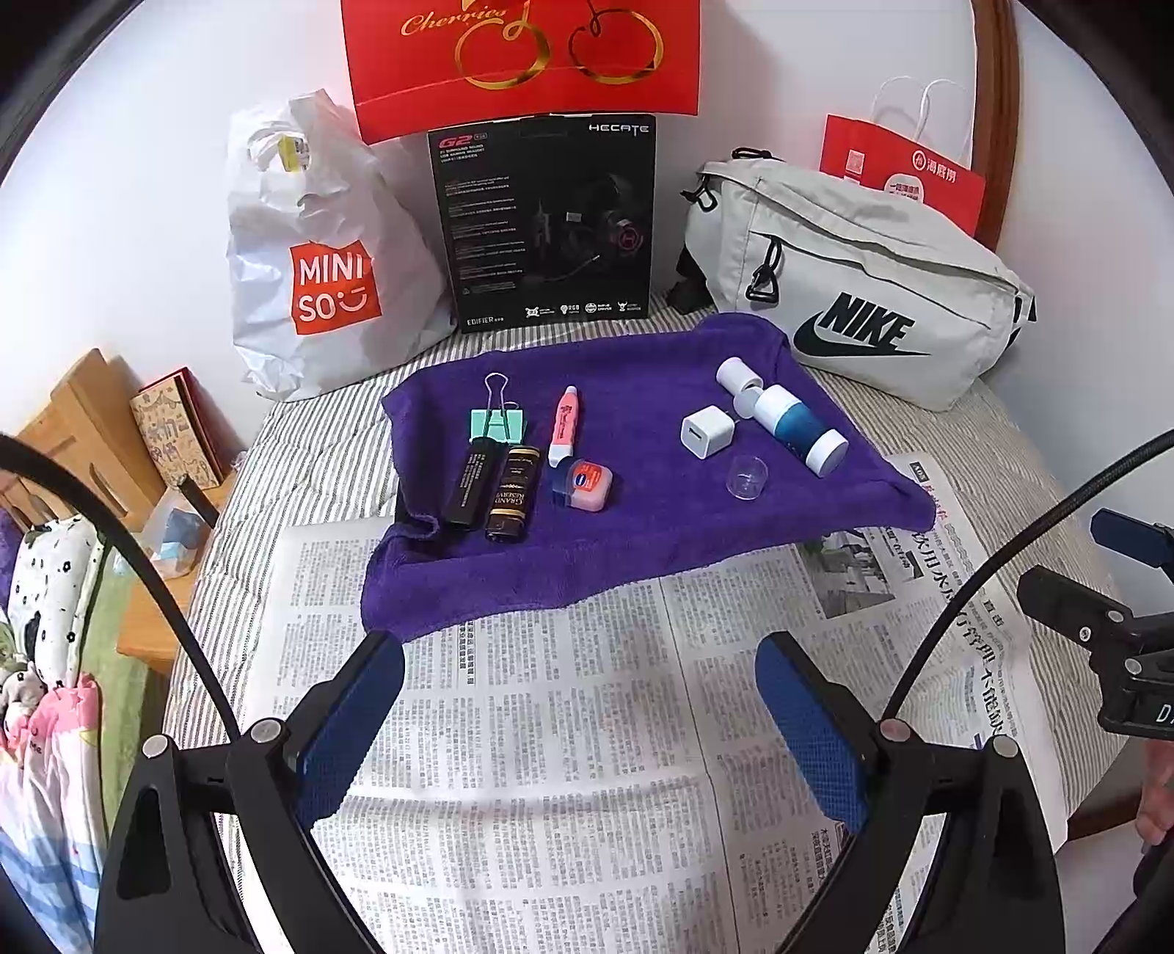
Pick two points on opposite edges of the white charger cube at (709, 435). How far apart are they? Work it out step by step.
True size ≈ 3.3 cm
Edges: (698, 412), (718, 452)
Apparent size = √((718 - 698)² + (452 - 412)²) = 45 px
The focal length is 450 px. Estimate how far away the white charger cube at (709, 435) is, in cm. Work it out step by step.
Distance = focal length · true size / apparent size = 450 · 3.3 / 45 = 33.0 cm
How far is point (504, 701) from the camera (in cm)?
22.5
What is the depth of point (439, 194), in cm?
33.4
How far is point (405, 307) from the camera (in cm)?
38.1
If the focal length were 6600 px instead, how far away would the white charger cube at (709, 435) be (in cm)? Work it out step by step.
Distance = focal length · true size / apparent size = 6600 · 3.3 / 45 = 484.0 cm
